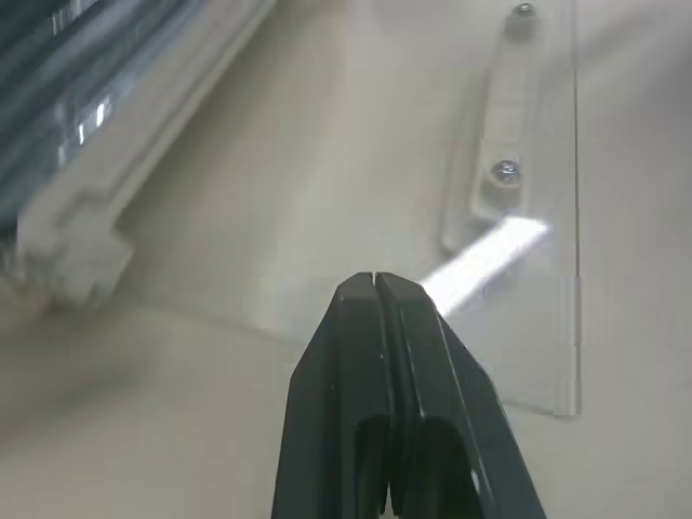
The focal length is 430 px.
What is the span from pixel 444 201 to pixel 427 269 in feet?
0.094

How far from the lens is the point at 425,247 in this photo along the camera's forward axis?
13.3 cm

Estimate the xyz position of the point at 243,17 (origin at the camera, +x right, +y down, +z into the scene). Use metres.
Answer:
(-0.041, -0.097, 0.168)

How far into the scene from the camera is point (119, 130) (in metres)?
0.119

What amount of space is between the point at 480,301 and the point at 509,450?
6.7cm

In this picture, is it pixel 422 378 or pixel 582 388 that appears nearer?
pixel 422 378

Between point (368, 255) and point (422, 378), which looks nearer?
point (422, 378)

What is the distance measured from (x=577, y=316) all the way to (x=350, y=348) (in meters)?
0.080

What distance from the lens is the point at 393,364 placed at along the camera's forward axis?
0.065m

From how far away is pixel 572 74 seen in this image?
18.1 cm

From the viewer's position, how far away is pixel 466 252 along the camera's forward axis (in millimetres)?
129

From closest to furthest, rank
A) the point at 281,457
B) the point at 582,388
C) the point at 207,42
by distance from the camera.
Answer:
the point at 281,457
the point at 582,388
the point at 207,42

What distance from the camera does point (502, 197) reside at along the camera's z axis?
14.0cm

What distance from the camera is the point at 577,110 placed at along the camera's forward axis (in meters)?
0.167

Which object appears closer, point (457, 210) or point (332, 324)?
point (332, 324)

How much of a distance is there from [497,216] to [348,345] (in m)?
0.090

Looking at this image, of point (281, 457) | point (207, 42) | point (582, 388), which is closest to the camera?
point (281, 457)

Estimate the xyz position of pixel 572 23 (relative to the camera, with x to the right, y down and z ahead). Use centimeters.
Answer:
(10.9, -11.5, 20.3)

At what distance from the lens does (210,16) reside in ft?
0.505

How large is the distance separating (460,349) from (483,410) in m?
0.011

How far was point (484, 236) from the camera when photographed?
0.132 m

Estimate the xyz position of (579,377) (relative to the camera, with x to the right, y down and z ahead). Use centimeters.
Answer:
(5.8, 2.9, 10.5)
